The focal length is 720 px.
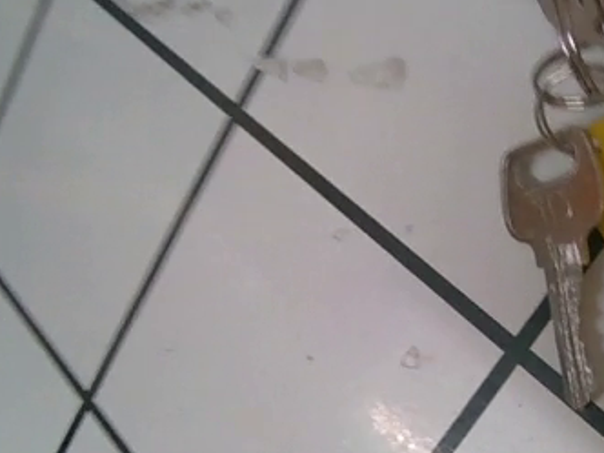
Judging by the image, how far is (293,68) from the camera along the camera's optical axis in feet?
0.61

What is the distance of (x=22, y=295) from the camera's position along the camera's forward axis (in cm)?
25.2

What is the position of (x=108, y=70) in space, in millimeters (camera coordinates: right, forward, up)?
(-58, 234, 47)

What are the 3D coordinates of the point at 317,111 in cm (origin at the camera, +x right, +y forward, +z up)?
(0.4, 18.0, 2.8)

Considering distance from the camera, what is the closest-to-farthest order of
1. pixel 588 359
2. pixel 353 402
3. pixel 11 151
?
pixel 588 359
pixel 353 402
pixel 11 151

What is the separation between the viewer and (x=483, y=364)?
0.473 feet

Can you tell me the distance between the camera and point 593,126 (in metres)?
0.13

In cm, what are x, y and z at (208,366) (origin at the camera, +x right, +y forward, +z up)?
(-2.5, 19.4, -3.7)

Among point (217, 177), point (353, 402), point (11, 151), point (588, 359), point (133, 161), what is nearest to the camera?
point (588, 359)

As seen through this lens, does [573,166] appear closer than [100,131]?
Yes

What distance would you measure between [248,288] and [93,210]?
0.07 meters

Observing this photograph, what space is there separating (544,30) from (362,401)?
0.09 meters

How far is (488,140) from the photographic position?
0.491 ft

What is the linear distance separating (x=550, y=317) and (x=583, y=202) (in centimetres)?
2.4

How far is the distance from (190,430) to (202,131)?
0.08m

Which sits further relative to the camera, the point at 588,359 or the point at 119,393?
the point at 119,393

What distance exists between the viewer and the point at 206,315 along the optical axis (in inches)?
7.75

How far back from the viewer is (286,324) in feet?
0.59

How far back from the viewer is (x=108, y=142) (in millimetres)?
230

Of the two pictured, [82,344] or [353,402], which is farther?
[82,344]

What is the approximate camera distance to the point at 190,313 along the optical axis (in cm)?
20.1

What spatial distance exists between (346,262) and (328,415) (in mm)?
36

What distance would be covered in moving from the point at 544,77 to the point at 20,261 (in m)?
0.18
